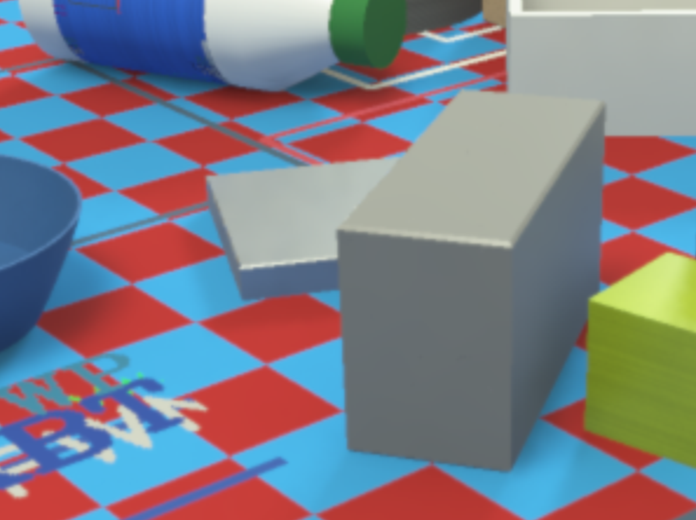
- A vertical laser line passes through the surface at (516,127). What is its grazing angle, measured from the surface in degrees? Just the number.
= 90
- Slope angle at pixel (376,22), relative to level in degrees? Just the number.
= 89
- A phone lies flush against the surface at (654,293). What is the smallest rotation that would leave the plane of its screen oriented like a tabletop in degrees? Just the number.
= 0
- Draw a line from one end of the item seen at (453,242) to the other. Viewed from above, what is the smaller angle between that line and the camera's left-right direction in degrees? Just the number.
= 71
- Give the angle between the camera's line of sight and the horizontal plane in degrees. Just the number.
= 23
